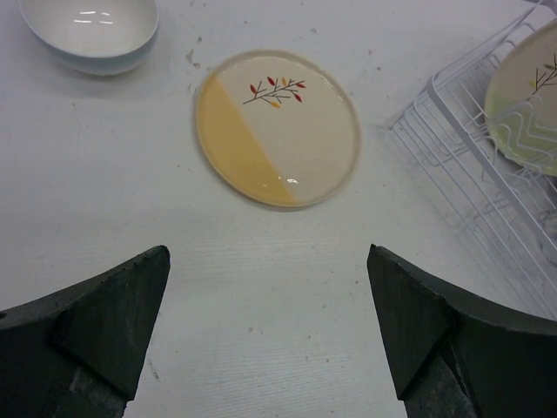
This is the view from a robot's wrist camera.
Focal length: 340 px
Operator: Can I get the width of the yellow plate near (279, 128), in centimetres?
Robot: approximately 20.5 centimetres
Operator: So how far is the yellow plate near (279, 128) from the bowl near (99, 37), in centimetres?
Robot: approximately 22.5 centimetres
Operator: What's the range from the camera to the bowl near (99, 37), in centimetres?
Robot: approximately 37.4 centimetres
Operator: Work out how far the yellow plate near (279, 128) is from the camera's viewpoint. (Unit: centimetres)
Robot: approximately 40.9 centimetres
